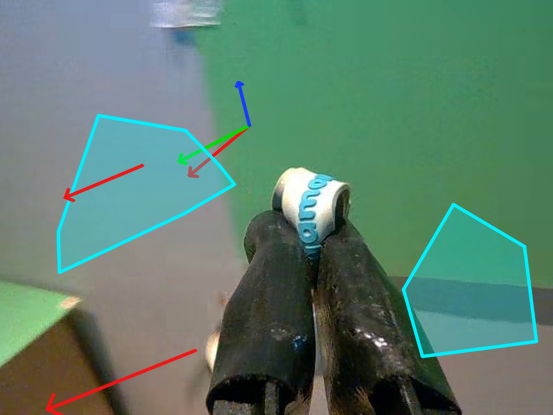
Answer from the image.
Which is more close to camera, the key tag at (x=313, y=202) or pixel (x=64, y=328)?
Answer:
The key tag at (x=313, y=202)
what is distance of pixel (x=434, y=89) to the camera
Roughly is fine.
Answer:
0.27 m
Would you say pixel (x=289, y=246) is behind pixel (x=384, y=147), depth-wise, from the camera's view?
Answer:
No
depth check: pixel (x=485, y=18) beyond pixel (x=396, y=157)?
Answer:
No
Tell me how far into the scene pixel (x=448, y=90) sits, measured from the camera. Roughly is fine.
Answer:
0.27 m
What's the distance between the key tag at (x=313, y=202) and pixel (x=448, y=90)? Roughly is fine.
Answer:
0.24 m
